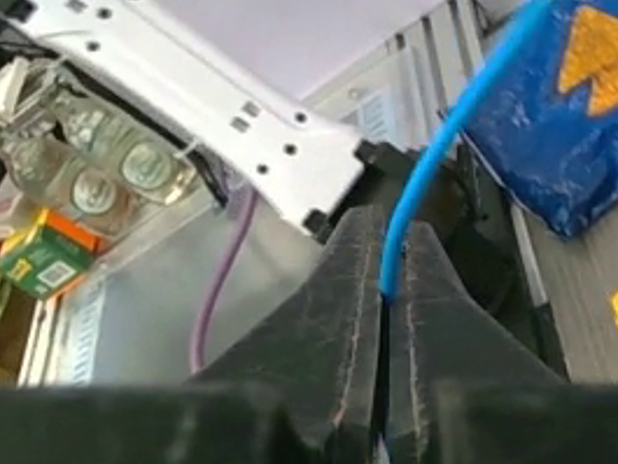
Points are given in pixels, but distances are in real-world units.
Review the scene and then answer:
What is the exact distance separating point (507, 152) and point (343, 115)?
23.4 cm

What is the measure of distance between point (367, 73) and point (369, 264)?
0.73m

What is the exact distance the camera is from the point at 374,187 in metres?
0.50

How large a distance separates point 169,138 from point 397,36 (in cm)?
23.6

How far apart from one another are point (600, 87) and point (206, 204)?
0.44 metres

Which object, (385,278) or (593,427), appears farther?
(385,278)

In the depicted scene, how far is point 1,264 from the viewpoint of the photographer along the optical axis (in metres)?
1.01

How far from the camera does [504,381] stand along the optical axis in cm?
8.2

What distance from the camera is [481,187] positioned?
625 mm

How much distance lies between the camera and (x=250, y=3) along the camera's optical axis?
2.598 feet

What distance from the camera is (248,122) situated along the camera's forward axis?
490 millimetres

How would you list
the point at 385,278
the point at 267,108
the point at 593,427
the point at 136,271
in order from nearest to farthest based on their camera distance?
the point at 593,427
the point at 385,278
the point at 267,108
the point at 136,271

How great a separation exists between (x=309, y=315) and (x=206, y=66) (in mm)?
402

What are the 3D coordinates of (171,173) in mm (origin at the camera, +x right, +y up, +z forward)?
(-135, 60, 924)

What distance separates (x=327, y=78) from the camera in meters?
0.86

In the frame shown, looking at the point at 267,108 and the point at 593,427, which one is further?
the point at 267,108

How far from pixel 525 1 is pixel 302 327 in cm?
75.7

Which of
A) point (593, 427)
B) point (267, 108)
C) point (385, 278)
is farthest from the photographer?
point (267, 108)

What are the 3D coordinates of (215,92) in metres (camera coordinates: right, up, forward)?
(-0.049, 0.075, 0.487)

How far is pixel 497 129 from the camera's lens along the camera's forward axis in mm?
628

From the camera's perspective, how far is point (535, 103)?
2.007 feet

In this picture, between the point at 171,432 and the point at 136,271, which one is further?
the point at 136,271

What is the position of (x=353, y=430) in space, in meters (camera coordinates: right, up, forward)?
(0.003, -0.014, 0.068)
